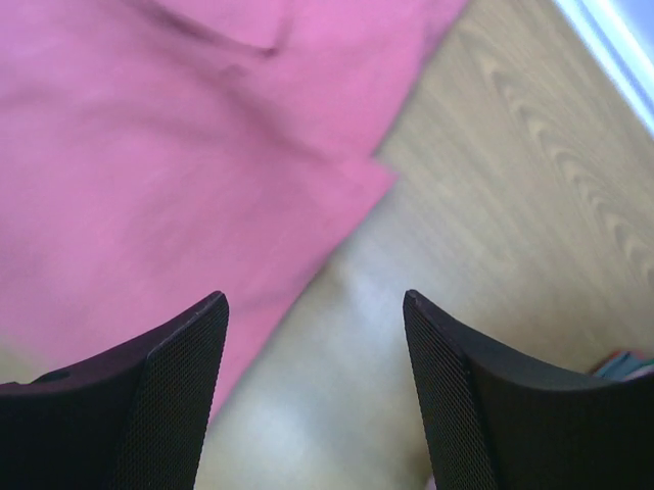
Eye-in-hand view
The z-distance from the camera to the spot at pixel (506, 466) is 2.6 in.
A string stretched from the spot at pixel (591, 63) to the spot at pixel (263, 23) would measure 8.6 in.
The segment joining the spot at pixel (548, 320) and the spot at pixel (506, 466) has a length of 9.6 in.
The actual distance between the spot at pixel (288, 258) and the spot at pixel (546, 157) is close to 7.3 in.
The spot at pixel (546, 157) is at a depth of 10.6 in.
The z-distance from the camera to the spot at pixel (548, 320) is 10.9 in.
